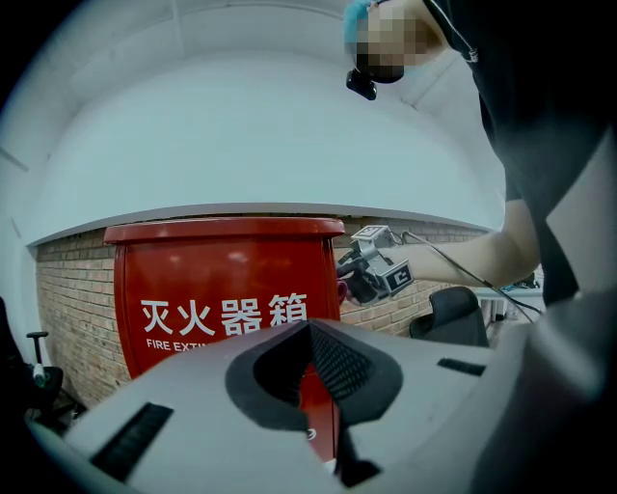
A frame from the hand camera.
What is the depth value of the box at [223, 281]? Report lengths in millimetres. 154 mm
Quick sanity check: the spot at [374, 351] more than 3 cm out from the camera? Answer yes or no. yes
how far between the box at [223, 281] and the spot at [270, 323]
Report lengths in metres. 0.076 m
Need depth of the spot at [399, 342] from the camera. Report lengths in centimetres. 6.5 cm
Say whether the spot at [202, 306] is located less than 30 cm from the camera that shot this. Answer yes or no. yes
